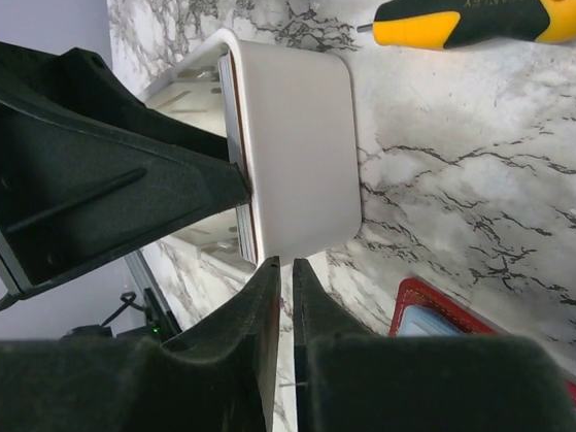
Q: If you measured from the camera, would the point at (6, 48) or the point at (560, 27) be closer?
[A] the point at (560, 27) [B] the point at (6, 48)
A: A
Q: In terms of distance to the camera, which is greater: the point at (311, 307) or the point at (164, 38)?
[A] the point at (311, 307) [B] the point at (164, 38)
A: B
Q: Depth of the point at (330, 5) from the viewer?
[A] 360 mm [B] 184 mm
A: B
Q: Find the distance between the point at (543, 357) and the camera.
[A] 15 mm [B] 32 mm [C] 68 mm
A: B
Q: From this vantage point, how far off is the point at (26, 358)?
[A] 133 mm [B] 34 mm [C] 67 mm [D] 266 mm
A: B
